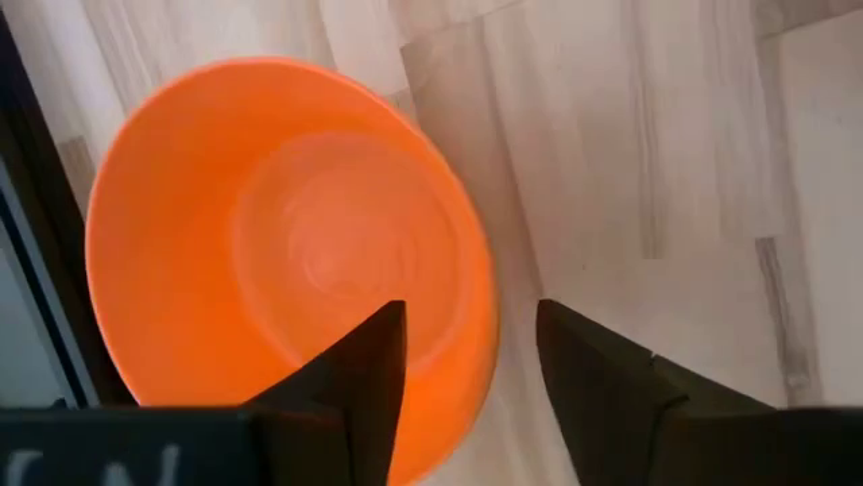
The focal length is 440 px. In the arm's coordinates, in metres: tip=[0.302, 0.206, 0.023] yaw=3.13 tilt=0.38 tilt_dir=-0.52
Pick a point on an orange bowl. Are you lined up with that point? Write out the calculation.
Orange bowl: pixel (270, 231)
Going straight down, the gripper lands at: (499, 292)
Offset right in the picture ≈ -0.078 m
Offset up in the picture ≈ 0.018 m
Picture right, in the arm's axes = (cos(yaw), sin(yaw)) = (cos(3.13), sin(3.13)) = (-1.000, 0.012)
Picture up, in the arm's axes = (-sin(yaw), cos(yaw)) = (-0.012, -1.000)
Move = offset right * picture right + offset up * picture up = -0.078 * (-1.000, 0.012) + 0.018 * (-0.012, -1.000) = (0.078, -0.019) m
New position = tip + move = (0.302, 0.206) + (0.078, -0.019) = (0.380, 0.187) m
Distance to move = sqrt(0.078^2 + (-0.019)^2) = 0.080 m
Lined up (within 0.02 m)? 0.080 >= 0.02, so no
